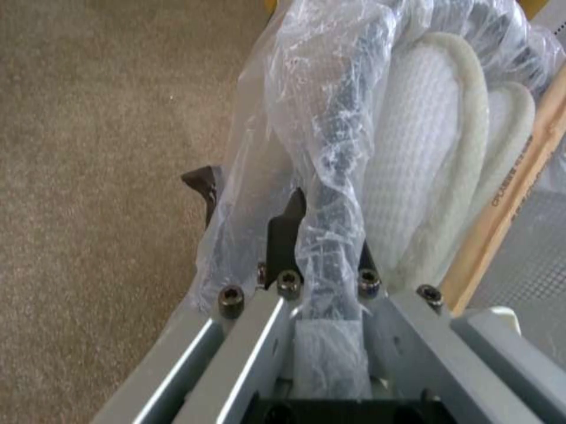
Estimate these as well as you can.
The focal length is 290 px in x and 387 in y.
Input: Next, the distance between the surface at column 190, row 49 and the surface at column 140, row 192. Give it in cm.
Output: ~26.3 cm
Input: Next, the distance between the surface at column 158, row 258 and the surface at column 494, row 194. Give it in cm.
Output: ~34.7 cm
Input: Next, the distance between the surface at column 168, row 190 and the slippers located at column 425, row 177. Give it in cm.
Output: ~35.4 cm
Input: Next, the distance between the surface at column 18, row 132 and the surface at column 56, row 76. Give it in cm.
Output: ~8.9 cm
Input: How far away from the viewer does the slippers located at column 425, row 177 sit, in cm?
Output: ~14.3 cm
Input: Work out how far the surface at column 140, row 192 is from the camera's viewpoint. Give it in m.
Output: ~0.390 m
